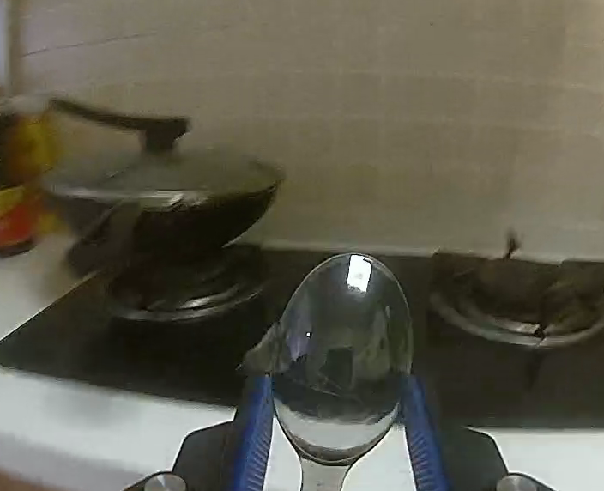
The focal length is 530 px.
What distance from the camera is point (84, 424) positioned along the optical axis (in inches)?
15.60

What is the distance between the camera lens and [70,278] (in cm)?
70.8

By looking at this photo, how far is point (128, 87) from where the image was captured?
88.7 cm

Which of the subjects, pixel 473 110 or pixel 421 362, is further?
pixel 473 110

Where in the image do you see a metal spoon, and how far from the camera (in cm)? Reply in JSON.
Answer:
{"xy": [336, 364], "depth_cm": 12.0}

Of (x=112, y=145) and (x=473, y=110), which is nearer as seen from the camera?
(x=473, y=110)

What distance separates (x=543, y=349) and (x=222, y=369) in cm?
31.9

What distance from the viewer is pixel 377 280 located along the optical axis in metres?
0.131

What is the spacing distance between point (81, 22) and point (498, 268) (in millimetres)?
833

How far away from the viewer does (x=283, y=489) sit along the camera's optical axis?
0.330 metres

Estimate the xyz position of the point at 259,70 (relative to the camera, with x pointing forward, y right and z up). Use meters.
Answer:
(0.836, -0.073, 0.287)

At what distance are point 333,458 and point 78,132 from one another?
0.958 meters

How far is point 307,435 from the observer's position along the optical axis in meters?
0.119

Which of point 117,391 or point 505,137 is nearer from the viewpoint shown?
point 117,391

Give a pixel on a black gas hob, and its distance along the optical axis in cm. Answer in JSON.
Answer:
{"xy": [516, 355], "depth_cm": 48.2}

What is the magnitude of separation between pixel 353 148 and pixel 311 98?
0.352ft

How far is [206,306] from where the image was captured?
59.4 cm

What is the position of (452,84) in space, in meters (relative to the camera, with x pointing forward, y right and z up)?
(0.781, 0.234, 0.255)

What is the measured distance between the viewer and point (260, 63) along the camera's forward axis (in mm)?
832
